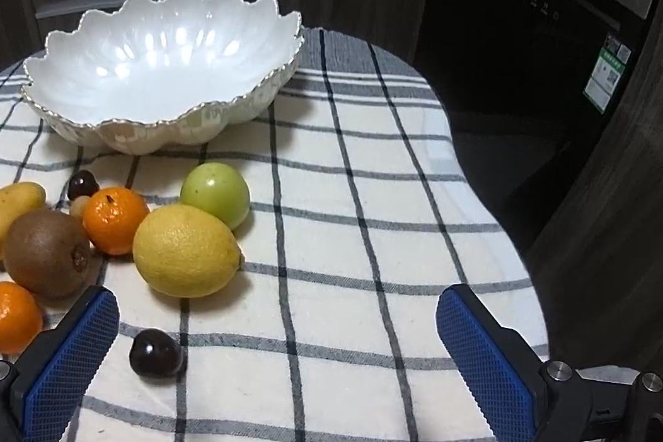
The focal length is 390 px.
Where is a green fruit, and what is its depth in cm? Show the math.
Pixel: (213, 188)
Edge pixels: (188, 175), (249, 208)
Size in the image = sqrt((249 - 188)^2 + (208 - 175)^2) = 69 px
Real size ≈ 4.6 cm
Distance = focal length * real size / size in the image = 390 * 4.6 / 69 = 26.0 cm
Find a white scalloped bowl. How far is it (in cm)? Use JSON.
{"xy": [178, 69], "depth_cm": 42.9}
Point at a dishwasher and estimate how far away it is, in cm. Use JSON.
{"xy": [535, 20], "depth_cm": 42.8}
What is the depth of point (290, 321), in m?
0.22
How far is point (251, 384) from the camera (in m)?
0.19
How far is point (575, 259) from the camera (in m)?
0.37
